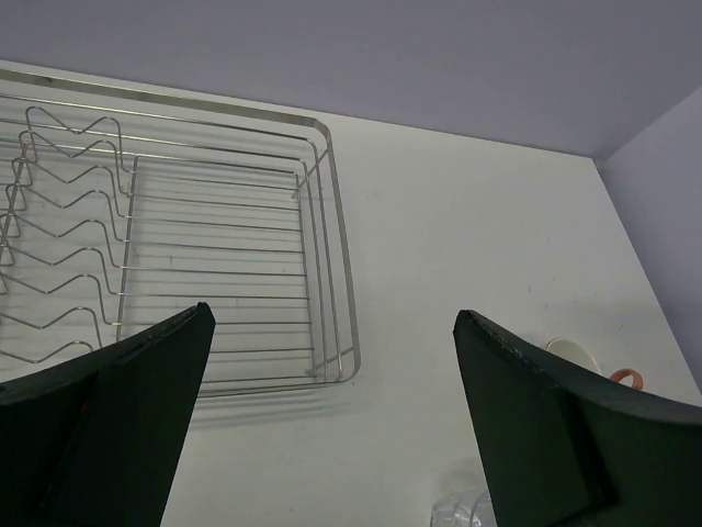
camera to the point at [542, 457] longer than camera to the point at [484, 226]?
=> no
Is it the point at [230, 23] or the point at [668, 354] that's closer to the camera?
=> the point at [230, 23]
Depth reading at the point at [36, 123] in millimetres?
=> about 494 millimetres
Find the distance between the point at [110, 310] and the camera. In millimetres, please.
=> about 436 millimetres
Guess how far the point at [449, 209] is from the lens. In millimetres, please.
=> about 671 millimetres
